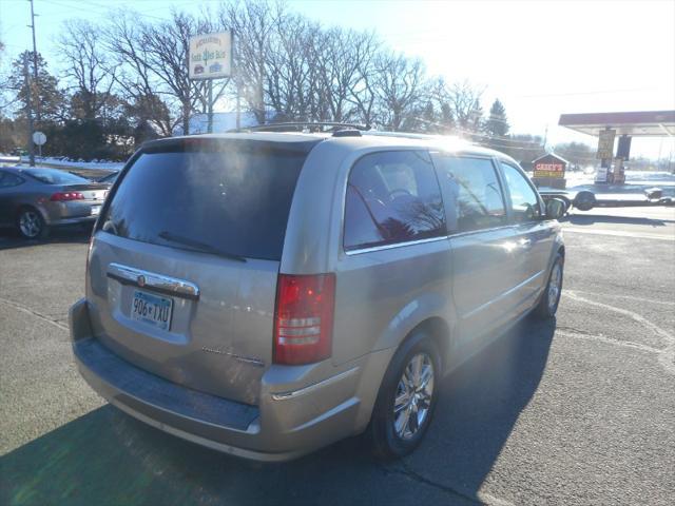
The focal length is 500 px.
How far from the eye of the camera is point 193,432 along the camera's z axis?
7.65ft

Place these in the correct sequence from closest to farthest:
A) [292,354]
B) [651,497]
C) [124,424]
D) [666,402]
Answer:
[292,354]
[651,497]
[124,424]
[666,402]

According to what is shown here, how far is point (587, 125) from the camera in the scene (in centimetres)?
3856

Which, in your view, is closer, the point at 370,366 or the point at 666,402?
the point at 370,366

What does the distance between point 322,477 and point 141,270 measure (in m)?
1.46

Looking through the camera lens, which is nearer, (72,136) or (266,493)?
(266,493)

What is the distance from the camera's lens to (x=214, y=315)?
7.64ft

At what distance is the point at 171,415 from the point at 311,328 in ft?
2.65

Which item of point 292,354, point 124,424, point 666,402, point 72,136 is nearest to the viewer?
point 292,354

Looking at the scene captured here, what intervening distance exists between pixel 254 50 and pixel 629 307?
44.8 m

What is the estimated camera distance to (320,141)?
8.25ft

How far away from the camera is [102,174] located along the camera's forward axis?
37.8m

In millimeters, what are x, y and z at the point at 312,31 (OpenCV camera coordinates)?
(-2380, -21318, 48312)

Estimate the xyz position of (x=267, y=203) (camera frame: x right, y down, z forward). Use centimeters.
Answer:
(-33, -23, 236)

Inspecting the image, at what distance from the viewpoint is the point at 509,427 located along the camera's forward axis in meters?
3.31

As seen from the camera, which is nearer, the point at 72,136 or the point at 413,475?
the point at 413,475

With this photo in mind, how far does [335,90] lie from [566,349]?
53.7 meters

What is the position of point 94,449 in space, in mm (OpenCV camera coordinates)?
(-1404, 1136, 2906)

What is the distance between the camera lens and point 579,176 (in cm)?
6475

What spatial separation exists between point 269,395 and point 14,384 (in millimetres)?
2591

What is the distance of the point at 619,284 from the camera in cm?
759

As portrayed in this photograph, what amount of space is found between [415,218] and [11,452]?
8.75ft

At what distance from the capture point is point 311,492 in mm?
2596
